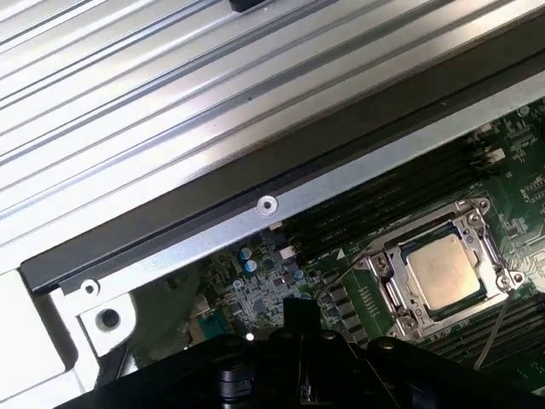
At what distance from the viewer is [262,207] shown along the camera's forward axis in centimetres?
8.4

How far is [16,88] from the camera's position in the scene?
0.259m

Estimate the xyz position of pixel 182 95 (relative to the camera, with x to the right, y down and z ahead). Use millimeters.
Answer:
(-69, -87, 256)

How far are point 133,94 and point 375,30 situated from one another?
0.624 ft

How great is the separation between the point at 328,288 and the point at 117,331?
164mm

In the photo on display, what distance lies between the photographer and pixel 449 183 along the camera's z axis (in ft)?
0.744

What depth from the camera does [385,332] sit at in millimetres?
230

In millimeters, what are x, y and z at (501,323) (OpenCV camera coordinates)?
(155, 78, 227)

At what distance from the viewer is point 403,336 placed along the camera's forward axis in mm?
230

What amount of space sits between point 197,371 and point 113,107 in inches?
8.97

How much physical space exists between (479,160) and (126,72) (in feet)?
0.860

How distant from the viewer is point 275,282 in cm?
23.2

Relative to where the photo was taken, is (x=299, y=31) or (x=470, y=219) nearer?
(x=470, y=219)

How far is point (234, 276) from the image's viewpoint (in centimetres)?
23.4

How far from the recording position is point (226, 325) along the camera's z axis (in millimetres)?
233

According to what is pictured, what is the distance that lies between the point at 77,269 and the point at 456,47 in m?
0.278

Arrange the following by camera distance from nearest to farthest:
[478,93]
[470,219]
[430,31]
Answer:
1. [478,93]
2. [470,219]
3. [430,31]

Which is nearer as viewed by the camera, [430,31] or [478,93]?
[478,93]

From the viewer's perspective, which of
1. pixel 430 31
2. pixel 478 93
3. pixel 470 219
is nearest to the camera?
pixel 478 93

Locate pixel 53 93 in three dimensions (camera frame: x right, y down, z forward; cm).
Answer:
(-17.1, -8.9, 25.8)

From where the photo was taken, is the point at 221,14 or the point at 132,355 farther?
the point at 221,14

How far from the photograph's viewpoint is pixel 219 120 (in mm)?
256
